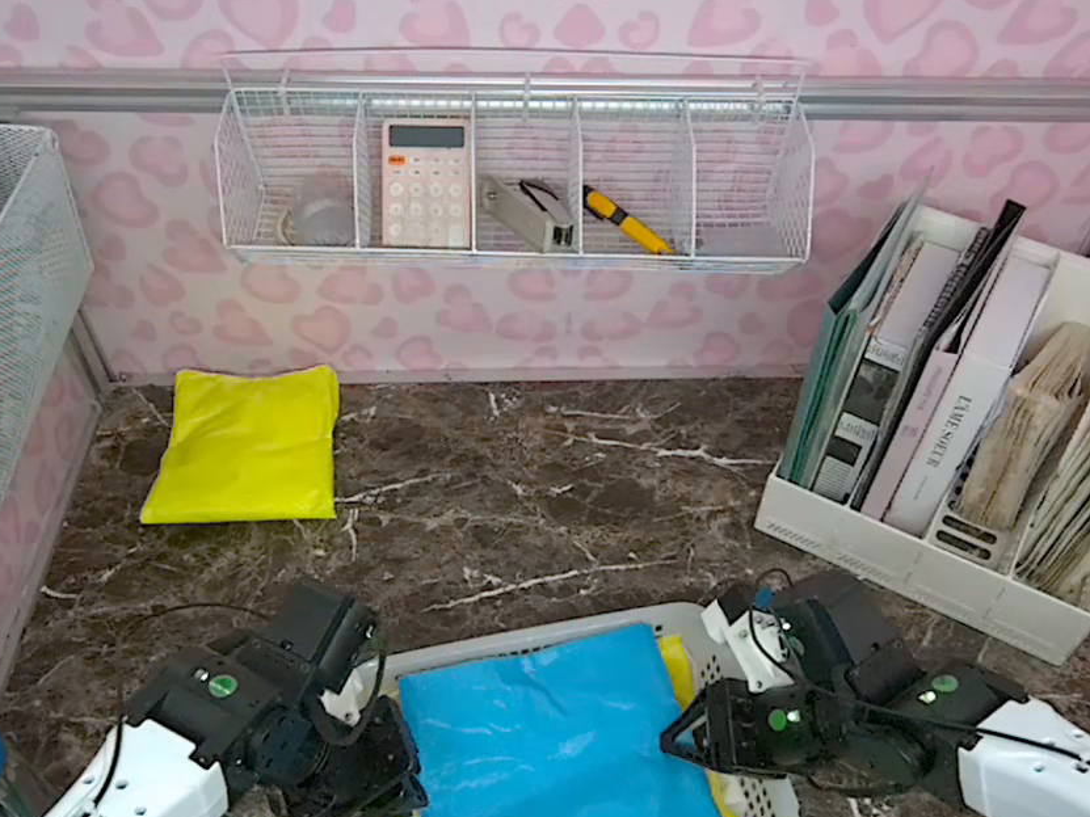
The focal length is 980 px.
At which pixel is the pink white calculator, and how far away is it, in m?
(425, 158), 0.966 m
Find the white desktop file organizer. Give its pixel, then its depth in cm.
(983, 413), 90.7 cm
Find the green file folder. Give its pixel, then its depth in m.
(846, 321), 0.857 m
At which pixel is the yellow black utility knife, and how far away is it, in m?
(600, 202), 1.014 m
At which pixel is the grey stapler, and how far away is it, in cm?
(543, 220), 90.8 cm
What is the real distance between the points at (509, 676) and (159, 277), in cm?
66.1
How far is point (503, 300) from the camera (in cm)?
119.0
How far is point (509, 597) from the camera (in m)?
1.031
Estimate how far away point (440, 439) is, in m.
1.172
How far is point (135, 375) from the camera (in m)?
1.263
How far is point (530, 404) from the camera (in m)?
1.211
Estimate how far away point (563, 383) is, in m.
1.235
